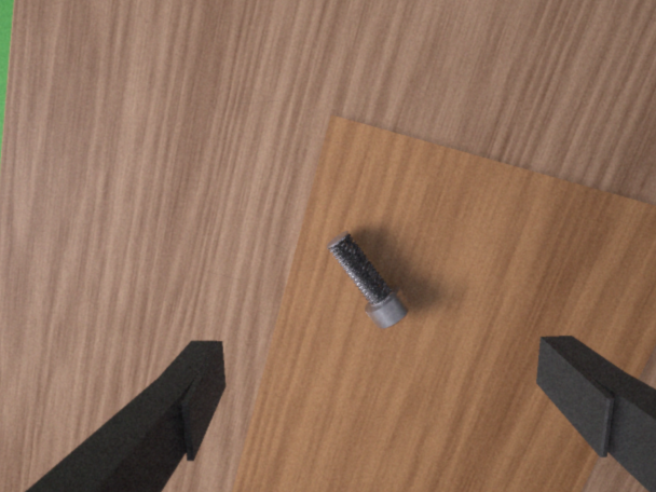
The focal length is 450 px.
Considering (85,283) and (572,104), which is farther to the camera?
(85,283)

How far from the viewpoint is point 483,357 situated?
287 mm

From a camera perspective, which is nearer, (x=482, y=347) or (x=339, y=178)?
(x=339, y=178)

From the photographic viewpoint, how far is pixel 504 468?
30.8cm

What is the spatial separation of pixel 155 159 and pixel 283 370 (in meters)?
0.154

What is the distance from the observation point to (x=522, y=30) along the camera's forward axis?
239 mm

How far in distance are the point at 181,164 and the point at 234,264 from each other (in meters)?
0.067

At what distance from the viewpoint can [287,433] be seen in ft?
1.004

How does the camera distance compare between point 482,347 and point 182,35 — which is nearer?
point 182,35

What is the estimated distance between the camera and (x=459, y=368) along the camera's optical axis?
0.950 feet

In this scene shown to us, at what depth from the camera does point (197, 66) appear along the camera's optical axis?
0.818ft

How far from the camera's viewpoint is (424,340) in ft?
0.936

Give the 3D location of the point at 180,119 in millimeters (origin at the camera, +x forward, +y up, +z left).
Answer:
(257, 73, 84)

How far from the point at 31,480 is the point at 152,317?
0.539ft

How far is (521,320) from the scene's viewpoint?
0.280m

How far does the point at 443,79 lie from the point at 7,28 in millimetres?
908

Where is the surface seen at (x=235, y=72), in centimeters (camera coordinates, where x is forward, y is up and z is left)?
(24.9, 9.6, 5.1)
